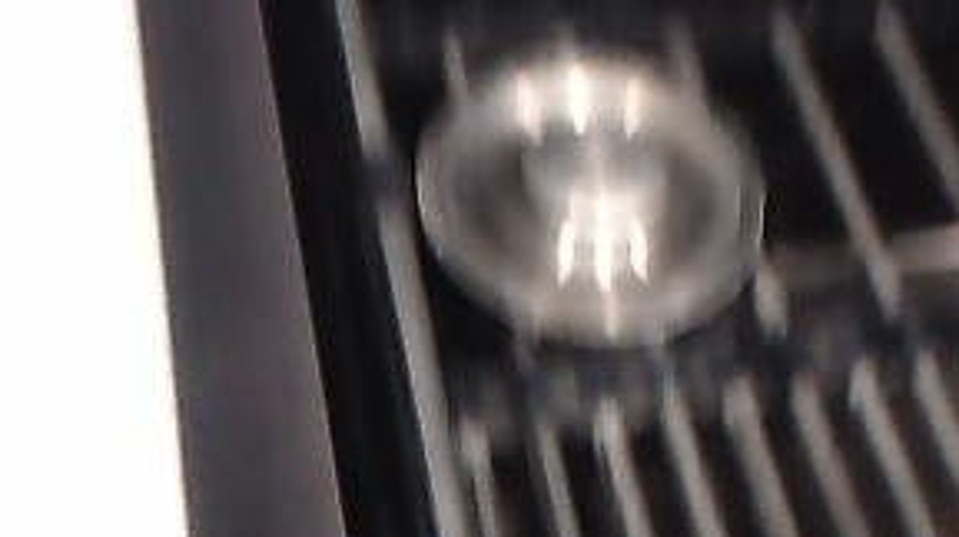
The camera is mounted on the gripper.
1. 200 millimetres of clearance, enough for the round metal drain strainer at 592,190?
yes
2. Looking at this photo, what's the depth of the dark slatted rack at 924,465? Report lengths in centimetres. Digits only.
35.9
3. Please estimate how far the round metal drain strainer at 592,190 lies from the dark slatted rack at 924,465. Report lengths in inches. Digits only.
4.1
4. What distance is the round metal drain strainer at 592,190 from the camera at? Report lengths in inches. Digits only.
14.4
